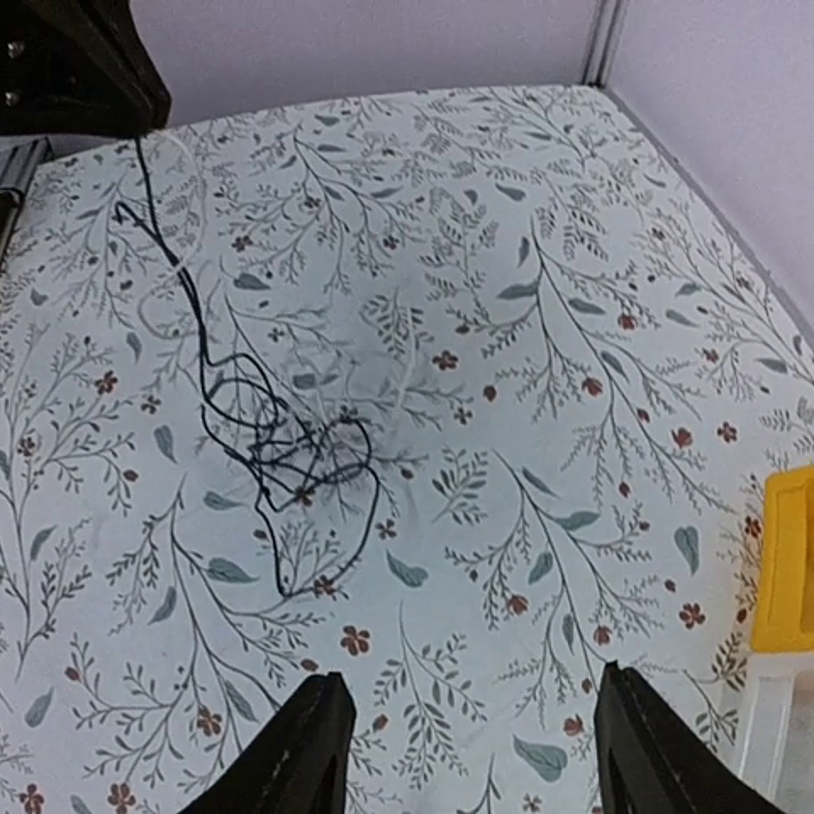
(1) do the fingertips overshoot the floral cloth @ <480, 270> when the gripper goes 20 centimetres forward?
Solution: No
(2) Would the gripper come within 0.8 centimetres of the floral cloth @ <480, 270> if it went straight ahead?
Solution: No
